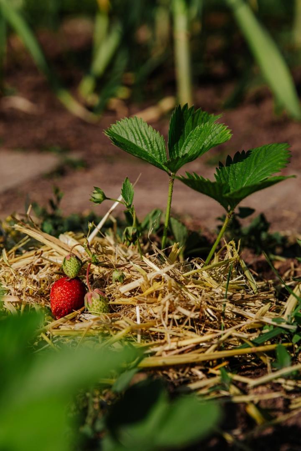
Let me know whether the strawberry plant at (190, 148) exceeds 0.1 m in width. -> yes
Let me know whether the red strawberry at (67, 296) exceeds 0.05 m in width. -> no
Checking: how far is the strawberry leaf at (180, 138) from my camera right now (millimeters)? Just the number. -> 629
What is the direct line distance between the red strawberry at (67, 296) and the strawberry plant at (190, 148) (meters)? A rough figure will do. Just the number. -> 0.15
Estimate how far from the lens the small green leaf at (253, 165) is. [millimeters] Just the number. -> 611
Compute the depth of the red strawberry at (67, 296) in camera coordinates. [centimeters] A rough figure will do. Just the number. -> 62
